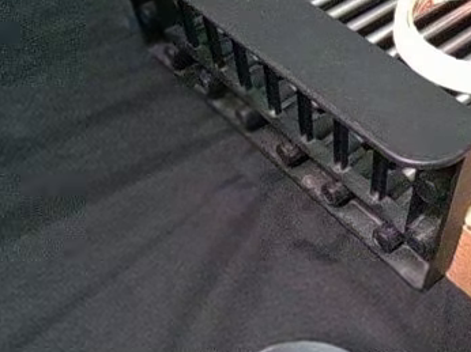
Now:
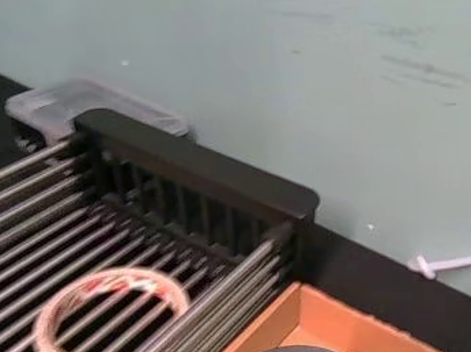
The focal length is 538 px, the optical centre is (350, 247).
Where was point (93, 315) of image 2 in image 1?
[446, 22]
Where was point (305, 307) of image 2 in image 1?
out of view
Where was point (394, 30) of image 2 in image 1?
out of view
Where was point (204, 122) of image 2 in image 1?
out of view
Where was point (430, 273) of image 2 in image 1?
out of view
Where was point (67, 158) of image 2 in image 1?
out of view
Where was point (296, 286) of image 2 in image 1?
out of view
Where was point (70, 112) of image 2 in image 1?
out of view
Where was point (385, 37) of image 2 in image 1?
out of view
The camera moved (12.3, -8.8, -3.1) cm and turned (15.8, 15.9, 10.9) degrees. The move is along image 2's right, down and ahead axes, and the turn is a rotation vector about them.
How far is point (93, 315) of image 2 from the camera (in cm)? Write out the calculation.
Same point in image 1: (446, 22)
Lens distortion: small
With the camera's turn undone = (446, 22) rotated by (-15.8, -15.9, -10.9) degrees = (266, 183)
Parallax in x = 266 − 93 = 173 px
Pixels from centre = 266 − 350 = -84 px
Depth = (focal length × move right − pixels from centre × move ahead) ÷ parallax = (538 × 12.3 − (-84) × (-3.1)) ÷ 173 = (6617.4 − 260.4) ÷ 173 = 6357 ÷ 173 = 36.7 cm
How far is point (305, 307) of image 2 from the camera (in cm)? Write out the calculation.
Same point in image 1: out of view, so can't triangulate
Estimated depth ≈ 37.3 cm
